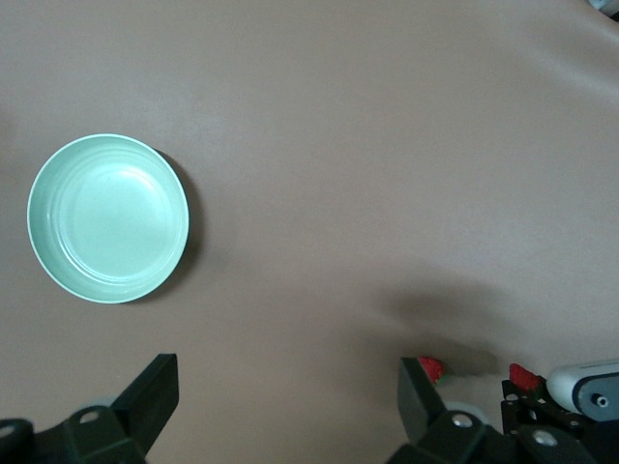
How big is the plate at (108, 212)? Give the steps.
Real span ≈ 19.6 cm
Opposite edges: (49, 159), (166, 277)
Span in the image = √((166 − 49)² + (277 − 159)²) = 166 px
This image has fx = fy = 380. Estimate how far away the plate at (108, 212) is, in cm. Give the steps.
Distance from the camera = focal length × real span / span in the image = 380 × 19.6 / 166 = 44.9 cm
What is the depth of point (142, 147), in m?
0.425
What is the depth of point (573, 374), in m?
0.264
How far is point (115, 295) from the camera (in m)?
0.444
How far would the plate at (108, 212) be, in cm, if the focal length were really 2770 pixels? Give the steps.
Distance from the camera = focal length × real span / span in the image = 2770 × 19.6 / 166 = 327.1 cm
